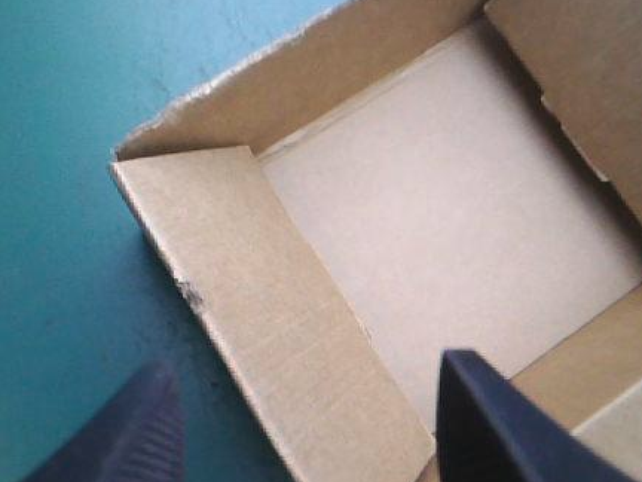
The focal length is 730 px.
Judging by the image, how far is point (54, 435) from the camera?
0.377 metres

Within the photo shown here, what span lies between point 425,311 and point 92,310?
7.14 inches

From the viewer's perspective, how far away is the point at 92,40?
0.425 metres

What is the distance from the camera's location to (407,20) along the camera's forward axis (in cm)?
35.3

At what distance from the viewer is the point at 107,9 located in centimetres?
43.1

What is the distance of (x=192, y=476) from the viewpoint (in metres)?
0.380

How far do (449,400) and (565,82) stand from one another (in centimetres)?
34.1

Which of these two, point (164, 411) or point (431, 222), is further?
point (431, 222)

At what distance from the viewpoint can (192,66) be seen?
0.429 m

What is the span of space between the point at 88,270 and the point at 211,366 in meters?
0.085

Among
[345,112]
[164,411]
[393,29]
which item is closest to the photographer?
[164,411]

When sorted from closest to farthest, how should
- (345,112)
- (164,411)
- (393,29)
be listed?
(164,411), (393,29), (345,112)

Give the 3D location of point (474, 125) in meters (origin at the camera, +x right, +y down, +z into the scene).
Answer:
(0.092, -0.069, 0.439)

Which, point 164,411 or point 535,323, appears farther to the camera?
point 535,323

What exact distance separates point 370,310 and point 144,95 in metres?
0.179

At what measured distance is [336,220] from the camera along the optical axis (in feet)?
1.370

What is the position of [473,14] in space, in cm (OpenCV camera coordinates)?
(8.9, -13.3, 43.1)

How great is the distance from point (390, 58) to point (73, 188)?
19.0 cm

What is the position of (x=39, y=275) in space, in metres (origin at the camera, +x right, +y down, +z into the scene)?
(-0.151, 0.019, 0.393)

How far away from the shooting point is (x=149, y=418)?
0.097 metres

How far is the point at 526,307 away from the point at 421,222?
7.5cm

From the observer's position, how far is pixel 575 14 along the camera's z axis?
1.253 ft
